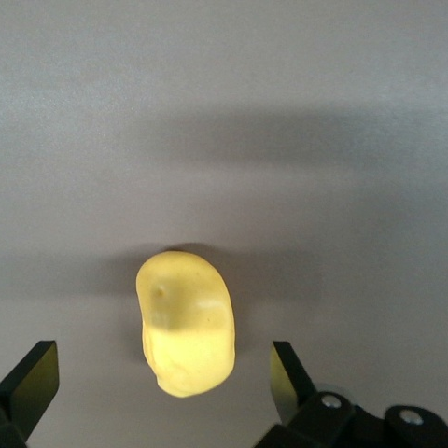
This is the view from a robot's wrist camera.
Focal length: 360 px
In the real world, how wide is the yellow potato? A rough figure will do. 5 centimeters.
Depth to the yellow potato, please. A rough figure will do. 19 centimeters.
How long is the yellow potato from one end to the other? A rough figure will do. 8 centimeters.
